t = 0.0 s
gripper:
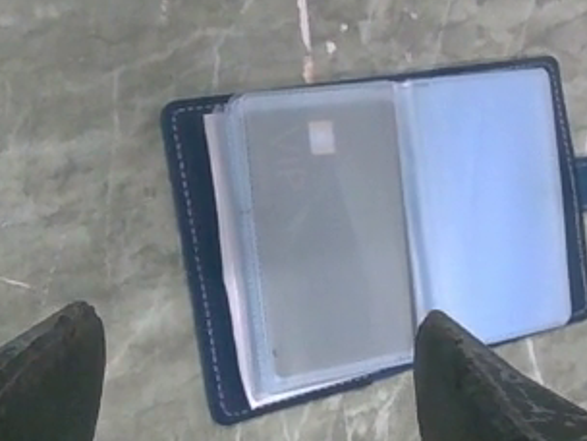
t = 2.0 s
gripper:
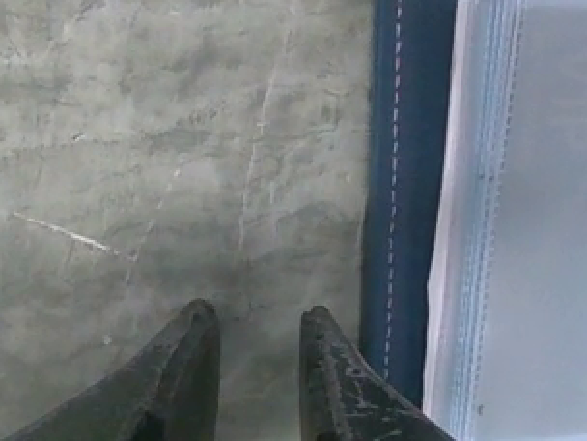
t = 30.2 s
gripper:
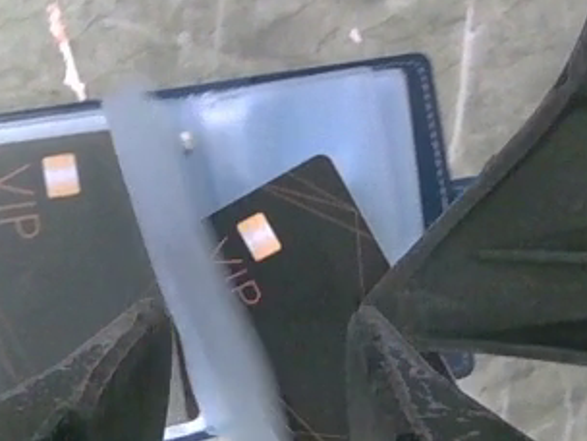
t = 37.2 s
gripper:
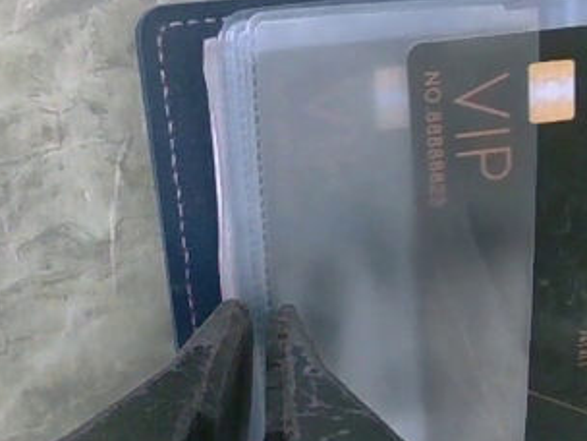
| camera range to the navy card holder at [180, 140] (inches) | 6 |
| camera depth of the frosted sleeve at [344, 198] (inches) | 6 |
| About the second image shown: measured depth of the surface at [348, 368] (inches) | 4 |
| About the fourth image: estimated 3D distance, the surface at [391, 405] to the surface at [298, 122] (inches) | 2 |
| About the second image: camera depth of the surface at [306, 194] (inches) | 6 |
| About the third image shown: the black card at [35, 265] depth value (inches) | 9 |
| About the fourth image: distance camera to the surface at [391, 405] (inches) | 6 |
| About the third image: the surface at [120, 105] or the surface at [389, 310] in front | surface at [389, 310] |
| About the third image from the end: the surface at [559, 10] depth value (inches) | 6 |
